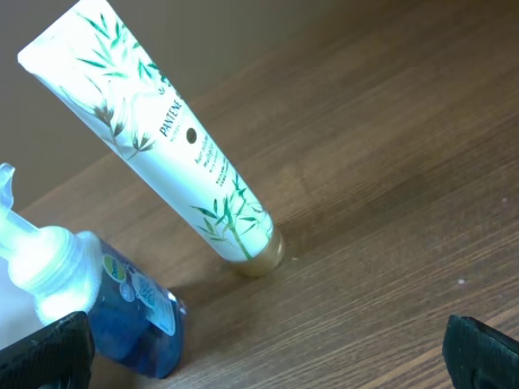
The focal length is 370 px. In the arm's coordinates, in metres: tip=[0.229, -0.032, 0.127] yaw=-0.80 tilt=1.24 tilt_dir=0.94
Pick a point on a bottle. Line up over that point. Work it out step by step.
Bottle: at (79, 277)
Spot straight below the gripper: below the picture
Offset right in the picture: about -0.155 m
Offset up in the picture: about 0.078 m
Picture right, in the arm's axes = (cos(yaw), sin(yaw)) = (cos(-0.80), sin(-0.80)) = (0.697, -0.717)
Picture up, in the arm's axes = (-sin(yaw), cos(yaw)) = (0.717, 0.697)
Move = offset right * picture right + offset up * picture up = -0.155 * (0.697, -0.717) + 0.078 * (0.717, 0.697) = (-0.052, 0.166) m
Target = tip + move = (0.229, -0.032) + (-0.052, 0.166) = (0.177, 0.134) m
Distance to move = sqrt((-0.052)^2 + 0.166^2) = 0.174 m
Lined up to begin with (within 0.02 m)? 0.174 >= 0.02, so no
